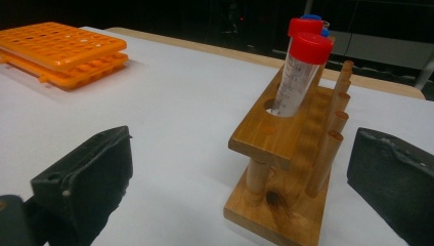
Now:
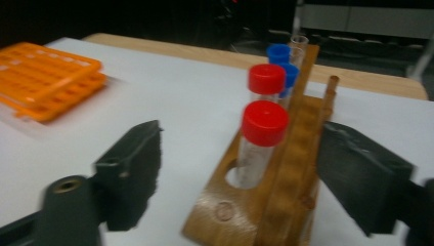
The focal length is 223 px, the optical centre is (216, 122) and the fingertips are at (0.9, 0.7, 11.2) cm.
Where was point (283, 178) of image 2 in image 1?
[300, 144]
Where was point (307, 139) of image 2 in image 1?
[321, 118]
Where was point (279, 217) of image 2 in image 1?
[299, 173]
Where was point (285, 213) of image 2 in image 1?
[303, 170]
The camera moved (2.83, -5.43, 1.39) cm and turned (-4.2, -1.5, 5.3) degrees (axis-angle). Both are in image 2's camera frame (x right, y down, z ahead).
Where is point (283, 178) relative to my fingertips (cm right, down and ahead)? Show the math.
Same point in image 1: (300, 144)
Lens distortion: small
With the camera's turn undone = (300, 144) rotated by (4.2, 1.5, -5.3) degrees = (307, 120)
Shift in y = 120 - 178 = -58 px
Pixels from centre = 120 - 122 = -2 px
Depth = (focal length · move down - pixels from centre · move ahead) / shift = (223 · (-5.43) - (-2) · 1.39) / (-58) = (-1210.89 - (-2.78)) / (-58) = -1208.11 / (-58) = 20.8 cm
Right of the camera = (x - centre x) · depth / focal length = (283 - 216) · 20.8 / 223 = 6.2 cm
Down from the camera = (y - centre y) · depth / focal length = (178 - 122) · 20.8 / 223 = 5.2 cm
Offset = (right, down, depth) - fingertips = (6.2, 5.2, 20.8) - (0.9, 0.7, 11.2) = (5.3, 4.5, 9.6) cm
Between the fingers? no
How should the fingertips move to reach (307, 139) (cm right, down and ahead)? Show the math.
Same point in image 1: (321, 118)
Lens distortion: small
With the camera's turn undone = (321, 118) rotated by (4.2, 1.5, -5.3) degrees = (327, 91)
Shift in y = 91 - 139 = -48 px
Pixels from centre = 91 - 122 = -31 px
Depth = (focal length · move down - pixels from centre · move ahead) / shift = (223 · (-5.43) - (-31) · 1.39) / (-48) = (-1210.89 - (-43.09)) / (-48) = -1167.8 / (-48) = 24.3 cm
Right of the camera = (x - centre x) · depth / focal length = (307 - 216) · 24.3 / 223 = 9.9 cm
Down from the camera = (y - centre y) · depth / focal length = (139 - 122) · 24.3 / 223 = 1.9 cm
Offset = (right, down, depth) - fingertips = (9.9, 1.9, 24.3) - (0.9, 0.7, 11.2) = (9.0, 1.2, 13.1) cm
Between the fingers? no
